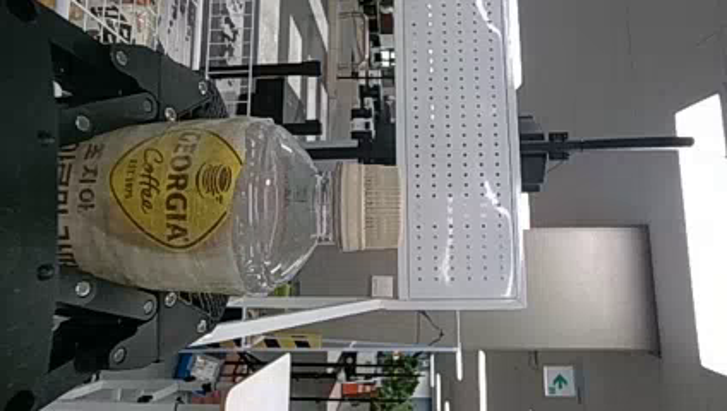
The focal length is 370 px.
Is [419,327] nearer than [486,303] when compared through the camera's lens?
No

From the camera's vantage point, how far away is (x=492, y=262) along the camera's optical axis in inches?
21.80

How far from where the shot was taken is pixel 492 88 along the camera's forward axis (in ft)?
1.96

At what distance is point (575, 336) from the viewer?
2.06m

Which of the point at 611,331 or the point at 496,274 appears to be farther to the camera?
the point at 611,331

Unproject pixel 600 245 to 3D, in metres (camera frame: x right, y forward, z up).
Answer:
(1.333, 2.125, -0.241)

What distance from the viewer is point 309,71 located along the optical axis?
1860 millimetres

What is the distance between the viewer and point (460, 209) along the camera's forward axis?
1.869ft

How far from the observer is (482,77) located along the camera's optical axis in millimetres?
599

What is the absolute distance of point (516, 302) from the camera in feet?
1.79

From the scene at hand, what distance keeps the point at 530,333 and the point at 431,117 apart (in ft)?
6.25

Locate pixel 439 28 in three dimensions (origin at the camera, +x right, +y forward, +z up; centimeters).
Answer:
(11.7, 61.3, 29.1)

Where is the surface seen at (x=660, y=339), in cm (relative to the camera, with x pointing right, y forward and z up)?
(159.7, 201.8, -74.6)

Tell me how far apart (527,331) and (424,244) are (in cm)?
184.8

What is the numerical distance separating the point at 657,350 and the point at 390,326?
1462mm

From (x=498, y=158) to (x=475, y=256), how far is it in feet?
0.51

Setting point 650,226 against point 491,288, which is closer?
point 491,288

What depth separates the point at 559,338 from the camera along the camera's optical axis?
6.782ft

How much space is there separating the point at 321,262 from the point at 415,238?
1735 millimetres

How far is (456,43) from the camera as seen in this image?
60.8 centimetres

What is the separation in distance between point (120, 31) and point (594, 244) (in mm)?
2342
